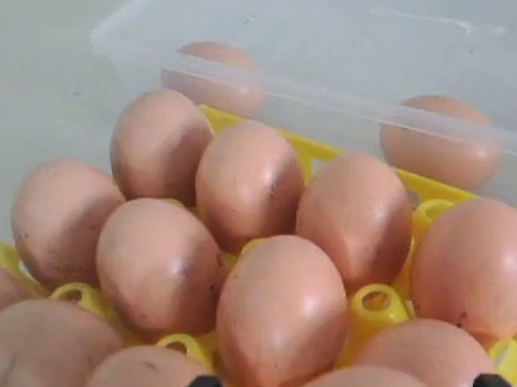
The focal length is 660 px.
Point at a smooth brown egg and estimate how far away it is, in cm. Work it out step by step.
Position in the image: (356, 207)
Endpoints: (318, 172), (402, 265)
Span in the image = √((402 - 318)² + (265 - 172)²) = 125 px
True span ≈ 4.4 cm
Depth = focal length · true span / span in the image = 660 · 4.4 / 125 = 23.2 cm
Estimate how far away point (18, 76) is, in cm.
42.7
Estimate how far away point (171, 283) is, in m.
0.212
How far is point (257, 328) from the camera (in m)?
0.192
